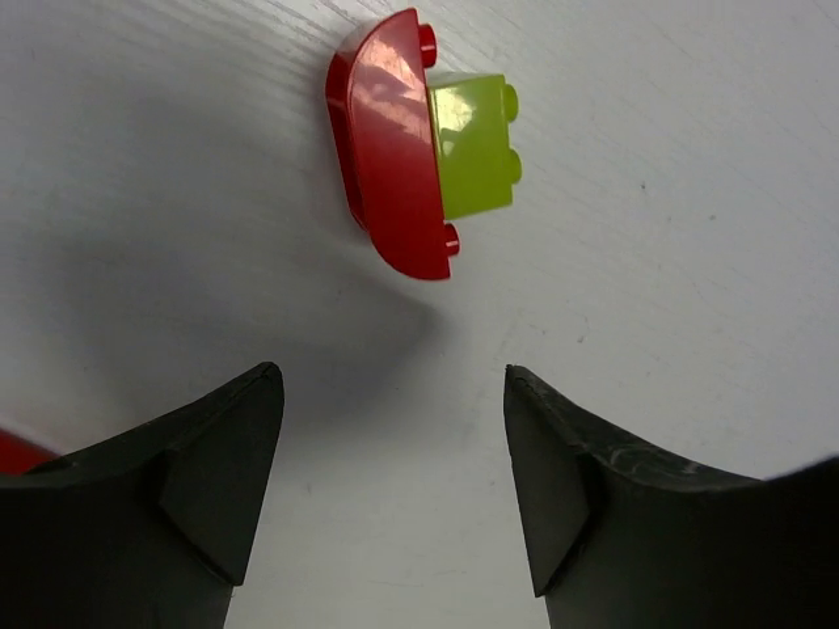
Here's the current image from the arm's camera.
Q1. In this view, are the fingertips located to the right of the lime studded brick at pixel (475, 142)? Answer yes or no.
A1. no

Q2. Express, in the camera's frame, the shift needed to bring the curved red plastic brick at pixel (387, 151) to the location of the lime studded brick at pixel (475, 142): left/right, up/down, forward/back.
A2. 2.1 cm to the right, 0.5 cm up, 0.7 cm forward

